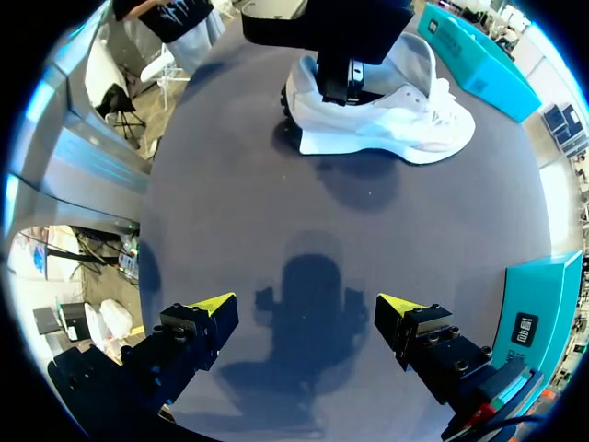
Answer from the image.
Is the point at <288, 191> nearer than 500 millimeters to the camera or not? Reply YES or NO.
YES.

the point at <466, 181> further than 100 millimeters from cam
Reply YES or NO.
YES.

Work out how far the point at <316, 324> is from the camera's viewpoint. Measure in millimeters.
210

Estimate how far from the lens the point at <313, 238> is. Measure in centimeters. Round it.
23

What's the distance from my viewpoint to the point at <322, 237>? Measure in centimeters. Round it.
23

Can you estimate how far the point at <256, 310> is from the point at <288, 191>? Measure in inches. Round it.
6

